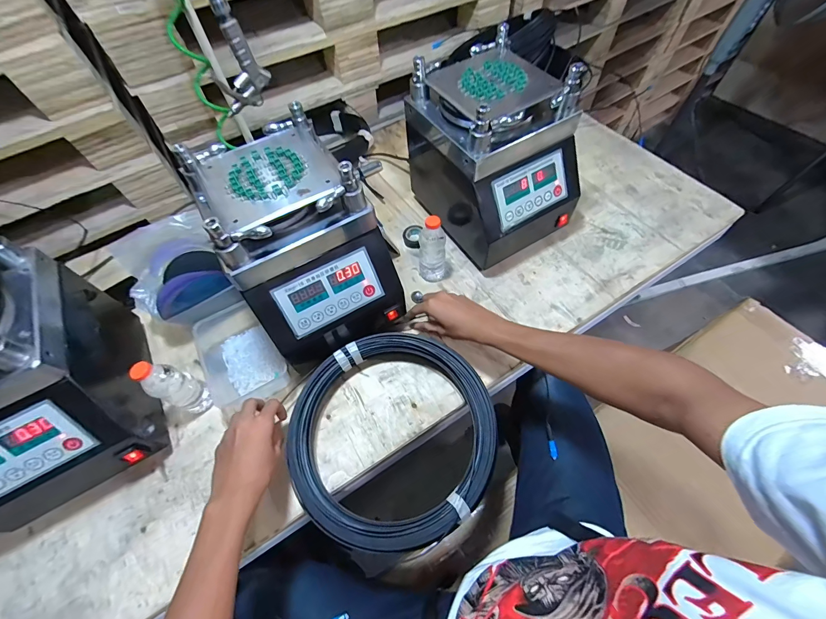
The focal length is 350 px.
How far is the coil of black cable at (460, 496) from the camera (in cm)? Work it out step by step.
Endpoints: (391, 333), (391, 552)
True size ≈ 33.7 cm
Size in pixels = 552 − 333 = 219 px
Depth = focal length × true size ÷ size in pixels = 350 × 33.7 ÷ 219 = 53.9 cm
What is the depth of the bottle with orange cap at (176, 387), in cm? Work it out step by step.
Endpoints: (129, 369), (213, 404)
True size ≈ 14.5 cm
Size in pixels = √((213 − 129)² + (404 − 369)²) = 91 px
Depth = focal length × true size ÷ size in pixels = 350 × 14.5 ÷ 91 = 55.8 cm
